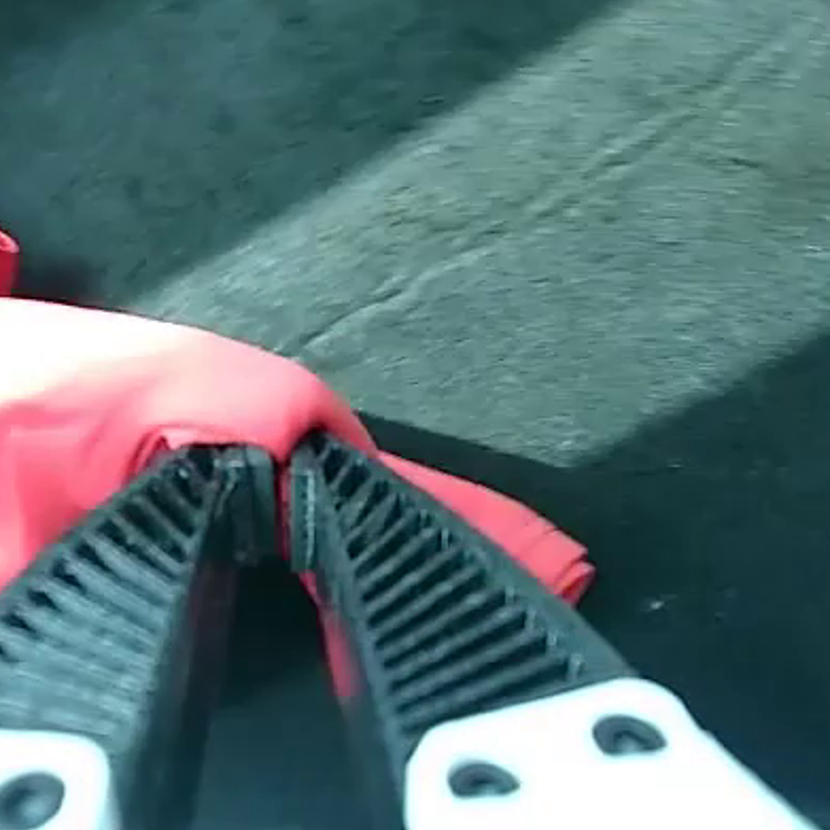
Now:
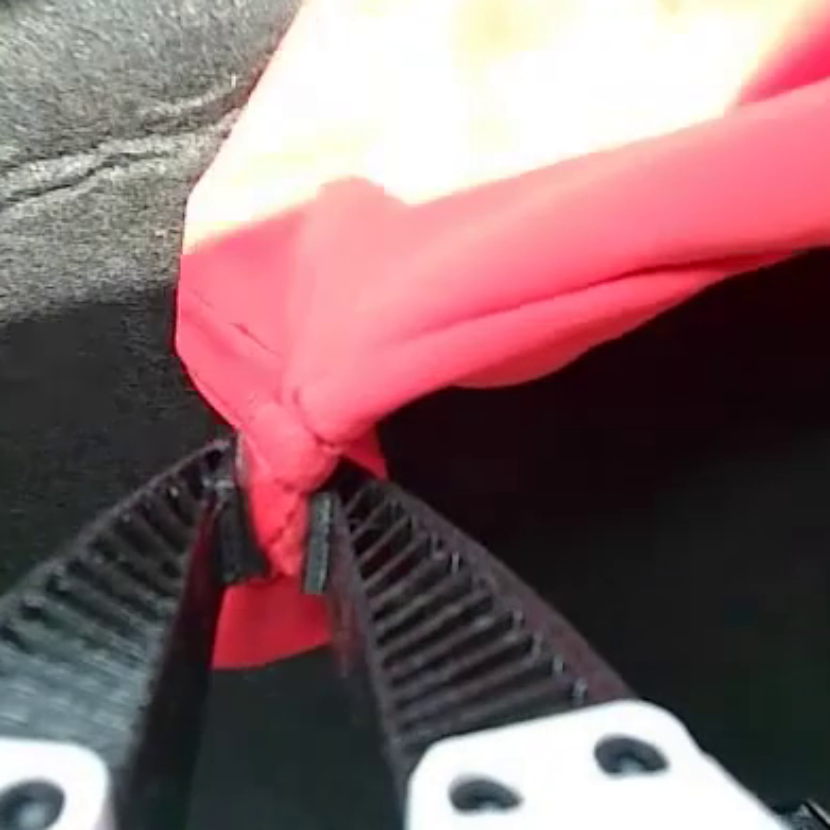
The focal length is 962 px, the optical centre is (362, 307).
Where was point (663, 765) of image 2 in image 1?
on the gripper
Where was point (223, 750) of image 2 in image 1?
out of view
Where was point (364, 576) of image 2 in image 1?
on the gripper
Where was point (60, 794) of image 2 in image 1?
on the gripper
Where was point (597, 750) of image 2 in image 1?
on the gripper
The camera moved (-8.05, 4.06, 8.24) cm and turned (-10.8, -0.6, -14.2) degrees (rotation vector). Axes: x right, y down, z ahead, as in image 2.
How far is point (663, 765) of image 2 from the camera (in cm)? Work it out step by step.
In image 1: it moves with the camera, so can't triangulate
Estimated depth ≈ 7.6 cm
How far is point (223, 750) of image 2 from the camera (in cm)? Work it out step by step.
In image 1: out of view, so can't triangulate
Estimated depth ≈ 25.0 cm
